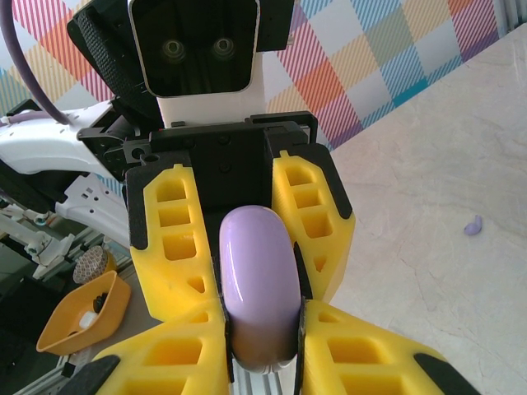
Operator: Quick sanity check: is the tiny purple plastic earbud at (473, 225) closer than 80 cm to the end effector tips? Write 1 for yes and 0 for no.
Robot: 1
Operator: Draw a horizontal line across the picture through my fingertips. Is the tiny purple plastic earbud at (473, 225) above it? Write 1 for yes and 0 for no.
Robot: 1
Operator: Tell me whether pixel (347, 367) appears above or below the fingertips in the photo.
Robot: below
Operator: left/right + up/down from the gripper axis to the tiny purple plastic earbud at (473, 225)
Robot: right by 27.9 cm, down by 14.6 cm
